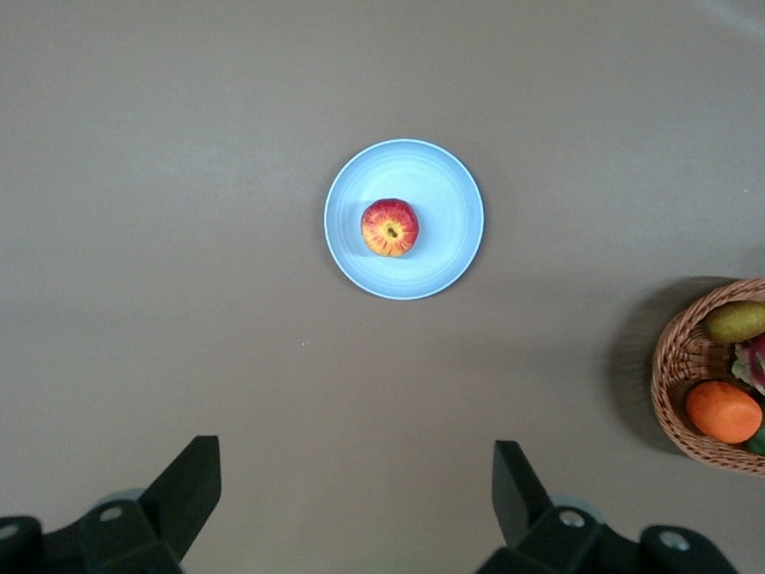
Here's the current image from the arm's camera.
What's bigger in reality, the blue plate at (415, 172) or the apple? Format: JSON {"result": "blue plate"}
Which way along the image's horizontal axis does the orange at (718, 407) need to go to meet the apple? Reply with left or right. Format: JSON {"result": "left"}
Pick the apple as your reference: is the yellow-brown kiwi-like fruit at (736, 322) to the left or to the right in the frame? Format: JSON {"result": "right"}
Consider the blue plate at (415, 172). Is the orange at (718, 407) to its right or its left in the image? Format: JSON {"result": "right"}
